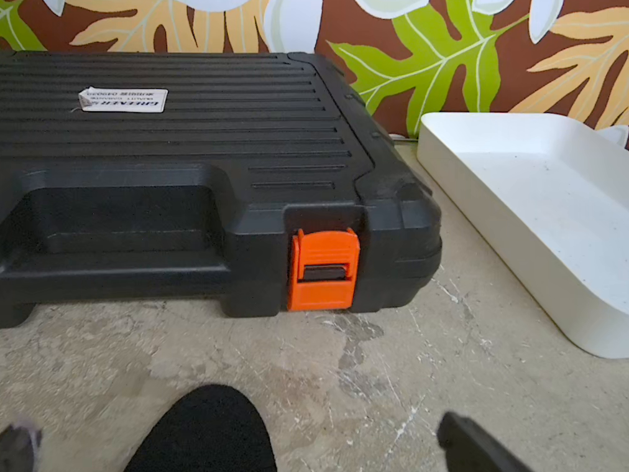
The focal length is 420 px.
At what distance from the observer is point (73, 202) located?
217 millimetres

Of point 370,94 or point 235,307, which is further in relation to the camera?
point 370,94

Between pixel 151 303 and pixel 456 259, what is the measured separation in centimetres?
23.6

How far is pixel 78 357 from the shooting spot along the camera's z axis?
224 mm

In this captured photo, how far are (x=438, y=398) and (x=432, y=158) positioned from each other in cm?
24.8

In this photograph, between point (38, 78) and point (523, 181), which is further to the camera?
point (523, 181)

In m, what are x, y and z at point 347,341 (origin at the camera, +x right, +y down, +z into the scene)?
(0.018, 0.061, 0.271)

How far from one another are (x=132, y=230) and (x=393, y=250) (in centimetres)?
14.8

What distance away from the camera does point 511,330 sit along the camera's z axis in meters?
0.31

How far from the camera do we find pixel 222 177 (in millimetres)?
230

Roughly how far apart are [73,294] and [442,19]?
1.398 ft

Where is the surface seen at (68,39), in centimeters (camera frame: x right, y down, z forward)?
(-26.0, -19.4, 39.3)

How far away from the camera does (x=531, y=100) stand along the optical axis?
1.733 ft

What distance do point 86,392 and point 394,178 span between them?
0.667ft

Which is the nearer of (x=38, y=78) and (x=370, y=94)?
(x=38, y=78)

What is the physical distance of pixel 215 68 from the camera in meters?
0.36

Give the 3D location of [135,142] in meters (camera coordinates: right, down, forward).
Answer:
(-0.115, -0.056, 0.249)

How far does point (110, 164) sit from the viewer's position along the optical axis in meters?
0.23

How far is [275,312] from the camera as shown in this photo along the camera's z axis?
0.24m

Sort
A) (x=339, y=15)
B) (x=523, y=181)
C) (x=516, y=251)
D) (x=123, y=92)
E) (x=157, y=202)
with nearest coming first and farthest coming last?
(x=157, y=202) → (x=123, y=92) → (x=516, y=251) → (x=339, y=15) → (x=523, y=181)

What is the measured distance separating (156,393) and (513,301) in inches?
9.96

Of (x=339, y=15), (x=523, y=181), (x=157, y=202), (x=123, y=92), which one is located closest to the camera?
(x=157, y=202)

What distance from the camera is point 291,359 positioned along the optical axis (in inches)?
9.95
